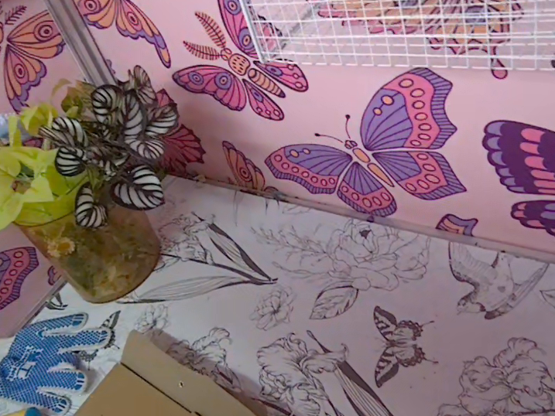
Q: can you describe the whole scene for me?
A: a surface covered in a black and white floral print sits against a pink wall decorated with big colorful butterflies. a plant with dark striped leaves and some yellow-green ones stands in an amber container on the left, with a blue and white glove and a piece of brown cardboard below it. a white wire grid hangs into view at the top.
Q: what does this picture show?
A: a leafy plant in an amber pot, a patterned glove and some cardboard on a flower-print surface next to a pink butterfly wall.
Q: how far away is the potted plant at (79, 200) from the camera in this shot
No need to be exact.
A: 598mm.
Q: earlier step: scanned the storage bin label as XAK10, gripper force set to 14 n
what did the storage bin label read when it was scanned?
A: the storage bin label read XAK10.
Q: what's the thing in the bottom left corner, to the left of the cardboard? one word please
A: glove
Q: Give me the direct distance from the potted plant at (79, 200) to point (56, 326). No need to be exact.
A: 254mm.
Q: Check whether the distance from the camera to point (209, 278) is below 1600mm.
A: Yes.
